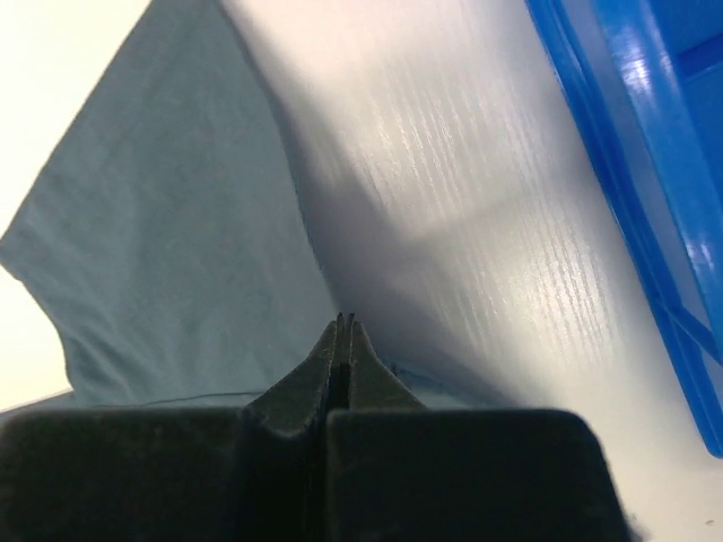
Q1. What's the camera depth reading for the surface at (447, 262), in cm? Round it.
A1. roughly 20 cm

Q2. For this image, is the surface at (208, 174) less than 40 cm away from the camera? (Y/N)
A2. Y

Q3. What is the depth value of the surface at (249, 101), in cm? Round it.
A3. roughly 20 cm

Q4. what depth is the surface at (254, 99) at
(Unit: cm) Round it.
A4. roughly 20 cm

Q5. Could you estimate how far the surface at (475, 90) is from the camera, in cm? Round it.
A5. roughly 18 cm

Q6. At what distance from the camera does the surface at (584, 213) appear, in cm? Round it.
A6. roughly 18 cm

